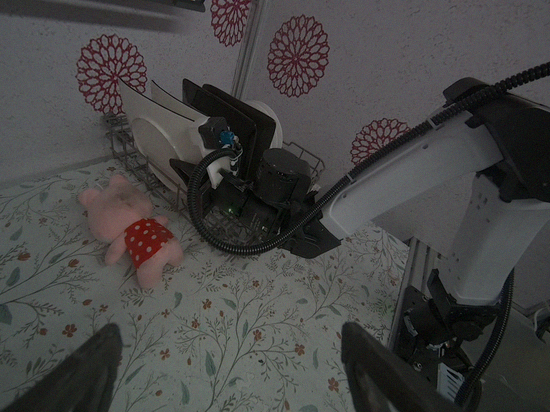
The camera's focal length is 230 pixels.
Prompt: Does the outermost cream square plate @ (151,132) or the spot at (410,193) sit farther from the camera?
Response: the outermost cream square plate @ (151,132)

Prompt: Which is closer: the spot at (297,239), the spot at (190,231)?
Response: the spot at (297,239)

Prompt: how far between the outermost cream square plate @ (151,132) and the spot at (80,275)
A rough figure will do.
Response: approximately 25cm

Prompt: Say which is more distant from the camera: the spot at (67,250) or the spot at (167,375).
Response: the spot at (67,250)

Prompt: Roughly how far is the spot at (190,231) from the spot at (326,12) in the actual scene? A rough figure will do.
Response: approximately 67cm

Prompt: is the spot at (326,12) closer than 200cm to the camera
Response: yes

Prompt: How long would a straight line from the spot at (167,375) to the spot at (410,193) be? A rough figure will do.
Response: approximately 38cm

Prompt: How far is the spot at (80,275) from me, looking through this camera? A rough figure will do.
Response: approximately 33cm

